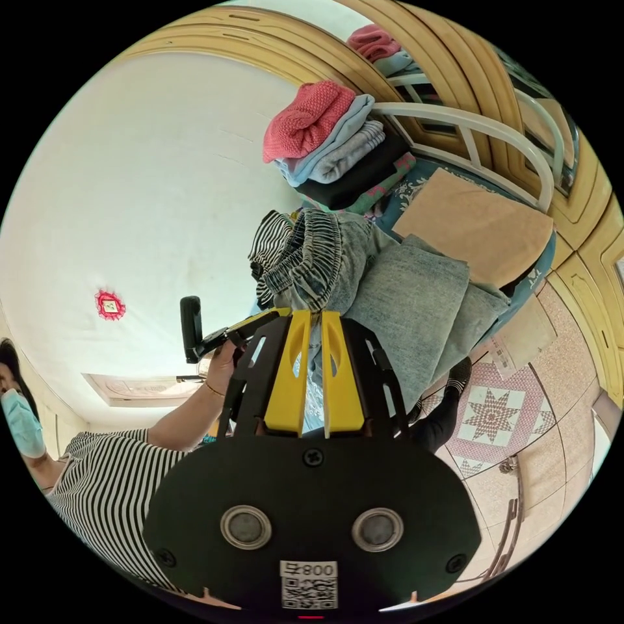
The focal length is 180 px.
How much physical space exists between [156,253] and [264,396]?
1.052m

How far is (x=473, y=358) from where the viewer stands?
0.620 m

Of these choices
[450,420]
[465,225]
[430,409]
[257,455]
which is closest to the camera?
[257,455]

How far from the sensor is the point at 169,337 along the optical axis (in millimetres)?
1139

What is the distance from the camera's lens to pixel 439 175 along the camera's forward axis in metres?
0.299

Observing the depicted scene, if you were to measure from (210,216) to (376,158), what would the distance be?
73.9cm

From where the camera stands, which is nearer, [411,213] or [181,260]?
[411,213]

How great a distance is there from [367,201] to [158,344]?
1628 mm

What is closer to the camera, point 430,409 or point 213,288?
point 430,409

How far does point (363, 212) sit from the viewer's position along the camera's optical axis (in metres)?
0.475

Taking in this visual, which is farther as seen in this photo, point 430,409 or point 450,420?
point 430,409

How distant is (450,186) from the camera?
0.288 m

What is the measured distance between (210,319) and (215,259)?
50.8 cm

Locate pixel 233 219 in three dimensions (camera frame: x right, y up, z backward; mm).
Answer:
(-393, 477, -770)

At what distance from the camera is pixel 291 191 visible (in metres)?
0.779

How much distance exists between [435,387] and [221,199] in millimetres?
1355

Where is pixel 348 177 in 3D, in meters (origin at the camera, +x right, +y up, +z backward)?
(0.089, 0.357, -0.381)

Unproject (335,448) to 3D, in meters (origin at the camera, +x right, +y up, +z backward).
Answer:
(0.006, -0.039, -0.047)

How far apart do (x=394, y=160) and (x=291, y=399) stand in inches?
22.07

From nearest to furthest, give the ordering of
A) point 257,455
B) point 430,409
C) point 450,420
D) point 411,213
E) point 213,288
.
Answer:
point 257,455 → point 411,213 → point 450,420 → point 430,409 → point 213,288

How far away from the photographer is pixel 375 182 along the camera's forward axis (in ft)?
1.282

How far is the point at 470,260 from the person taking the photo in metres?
0.283

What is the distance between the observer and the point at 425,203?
34.0cm
